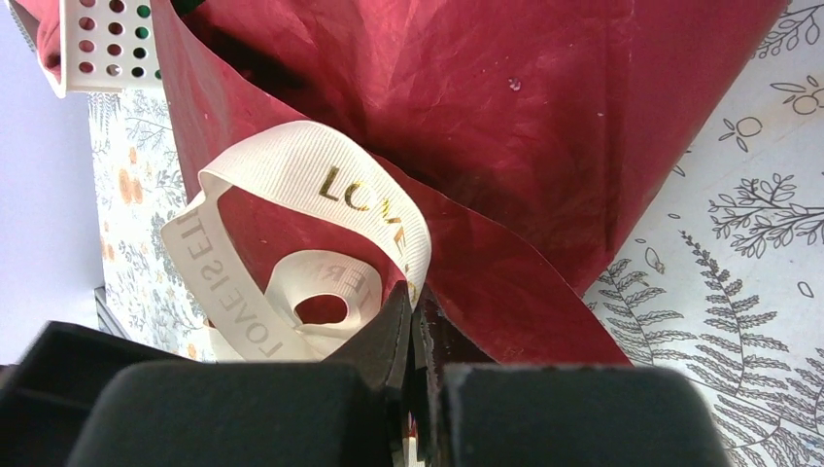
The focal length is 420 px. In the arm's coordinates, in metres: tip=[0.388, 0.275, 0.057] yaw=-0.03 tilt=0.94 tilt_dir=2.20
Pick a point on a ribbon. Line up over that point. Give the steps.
Ribbon: at (321, 180)
Spot straight below the gripper: (488, 262)
Error right in the image ~ -0.008 m
Error up in the image ~ 0.040 m
Image right, in the arm's axes = (cos(yaw), sin(yaw)) = (cos(-0.03), sin(-0.03)) = (1.000, -0.030)
Image up, in the arm's axes = (-sin(yaw), cos(yaw)) = (0.030, 1.000)
Move = error right * image right + error up * image up = -0.008 * (1.000, -0.030) + 0.040 * (0.030, 1.000) = (-0.007, 0.040) m
Goal = tip + move = (0.388, 0.275) + (-0.007, 0.040) = (0.381, 0.315) m
Length of the move = sqrt((-0.007)**2 + 0.040**2) = 0.041 m
Lined up before the move (within 0.02 m)? 0.041 >= 0.02, so no
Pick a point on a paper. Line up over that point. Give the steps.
Paper: at (505, 107)
Spot straight below the gripper: (488, 262)
Error right in the image ~ 0.035 m
Error up in the image ~ 0.059 m
Image right, in the arm's axes = (cos(yaw), sin(yaw)) = (cos(-0.03), sin(-0.03)) = (1.000, -0.030)
Image up, in the arm's axes = (-sin(yaw), cos(yaw)) = (0.030, 1.000)
Move = error right * image right + error up * image up = 0.035 * (1.000, -0.030) + 0.059 * (0.030, 1.000) = (0.037, 0.058) m
Goal = tip + move = (0.388, 0.275) + (0.037, 0.058) = (0.425, 0.333) m
Length of the move = sqrt(0.037**2 + 0.058**2) = 0.069 m
Lined up before the move (within 0.02 m)? 0.069 >= 0.02, so no
